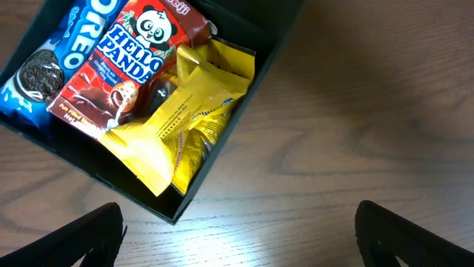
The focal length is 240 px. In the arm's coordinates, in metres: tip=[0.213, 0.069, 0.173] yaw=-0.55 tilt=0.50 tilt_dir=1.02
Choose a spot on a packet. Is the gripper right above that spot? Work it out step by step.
Packet: pixel (48, 69)
Going straight down, the gripper lands at: (235, 174)
Error right in the image ~ -0.156 m
Error up in the image ~ 0.094 m
Image right, in the arm's axes = (cos(yaw), sin(yaw)) = (cos(-0.55), sin(-0.55)) = (0.853, -0.523)
Image up, in the arm's axes = (-sin(yaw), cos(yaw)) = (0.523, 0.853)
Move = error right * image right + error up * image up = -0.156 * (0.853, -0.523) + 0.094 * (0.523, 0.853) = (-0.084, 0.162) m
Target = tip + move = (0.213, 0.069) + (-0.084, 0.162) = (0.129, 0.231) m
Length of the move = sqrt((-0.084)**2 + 0.162**2) = 0.182 m
Lined up (within 0.02 m)? 0.182 >= 0.02, so no
